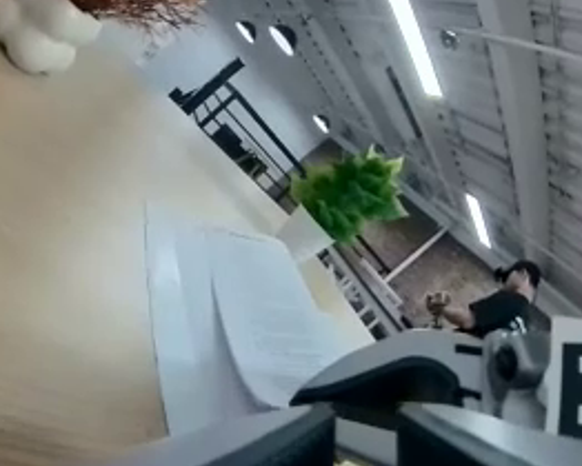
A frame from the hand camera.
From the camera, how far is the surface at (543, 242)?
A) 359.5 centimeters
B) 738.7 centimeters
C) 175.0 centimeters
A
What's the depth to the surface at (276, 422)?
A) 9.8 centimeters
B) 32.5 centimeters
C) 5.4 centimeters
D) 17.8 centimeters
A
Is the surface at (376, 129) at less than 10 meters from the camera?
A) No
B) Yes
B
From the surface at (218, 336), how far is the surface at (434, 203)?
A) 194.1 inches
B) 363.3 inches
A
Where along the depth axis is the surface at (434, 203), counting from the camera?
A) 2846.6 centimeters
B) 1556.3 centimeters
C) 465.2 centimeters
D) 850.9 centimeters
C
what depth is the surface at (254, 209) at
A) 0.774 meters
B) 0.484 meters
A
